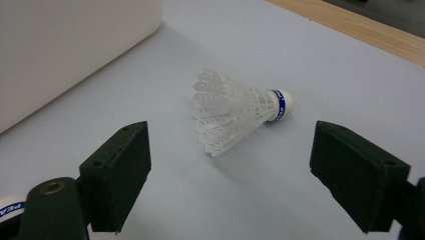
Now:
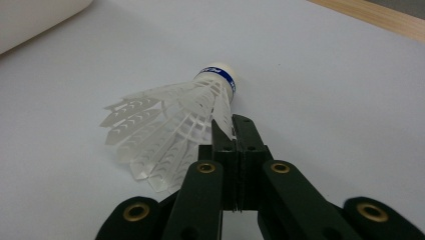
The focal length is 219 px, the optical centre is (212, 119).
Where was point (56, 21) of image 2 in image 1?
[135, 43]
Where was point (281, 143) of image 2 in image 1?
[298, 147]
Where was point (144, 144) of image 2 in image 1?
[199, 139]
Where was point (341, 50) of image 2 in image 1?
[356, 75]
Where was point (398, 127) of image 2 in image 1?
[395, 142]
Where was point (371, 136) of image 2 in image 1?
hidden
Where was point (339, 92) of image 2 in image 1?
[349, 110]
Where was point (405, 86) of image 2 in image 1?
[408, 109]
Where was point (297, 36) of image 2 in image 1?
[319, 61]
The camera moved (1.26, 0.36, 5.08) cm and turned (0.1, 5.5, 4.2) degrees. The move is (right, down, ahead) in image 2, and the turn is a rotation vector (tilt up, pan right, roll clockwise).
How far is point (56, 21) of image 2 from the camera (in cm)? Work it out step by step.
In image 1: (135, 43)
Lens distortion: small
With the camera's turn undone = (135, 43) rotated by (-0.1, -5.5, -4.2) degrees = (105, 47)
Disparity in x = 105 - 56 = 49 px
Pixels from centre = 105 - 212 = -107 px
Depth = (focal length * move right - pixels from centre * move ahead) / disparity = (219 * 1.26 - (-107) * 5.08) / 49 = (275.94 - (-543.56)) / 49 = 819.5 / 49 = 16.7 cm
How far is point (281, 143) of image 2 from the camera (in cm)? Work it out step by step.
In image 1: (298, 147)
Lens distortion: small
With the camera's turn undone = (298, 147) rotated by (-0.1, -5.5, -4.2) degrees = (276, 141)
Disparity in x = 276 - 281 = -5 px, too small to triangulate
Depth by eye: about 13.2 cm
